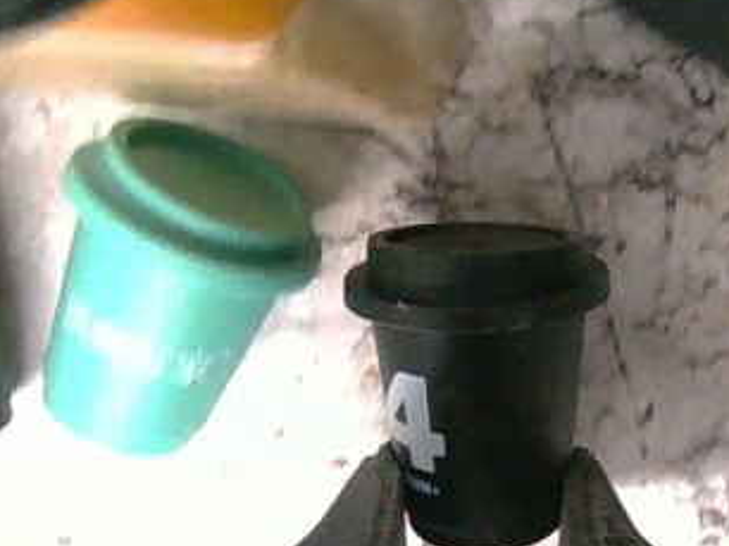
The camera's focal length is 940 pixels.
Measured in 3D, the distance from the surface at [599, 389] to the surface at [232, 544] is 2.7 inches.
From the viewpoint of this photo, the surface at [389, 494] is 4.8 inches away.
The distance from the camera to the surface at [539, 60] comes out to 5.7 inches.
Between the surface at [232, 544] and the surface at [220, 356], the one that lies farther from the camera is the surface at [232, 544].
The distance from the camera to the surface at [599, 389] is 5.8 inches.
The surface at [356, 349] is at a depth of 6.1 inches.
The estimated depth of the surface at [20, 258] from the camera is 6.5 inches.
